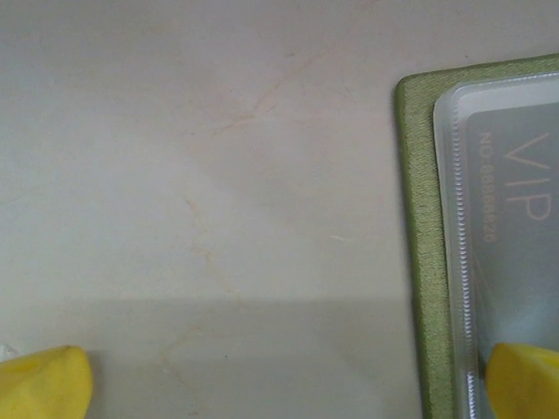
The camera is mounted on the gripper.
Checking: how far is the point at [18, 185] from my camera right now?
Close to 9.6 centimetres.
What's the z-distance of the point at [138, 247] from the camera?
Roughly 9.7 centimetres from the viewpoint.
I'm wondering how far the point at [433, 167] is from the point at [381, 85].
approx 2.3 centimetres
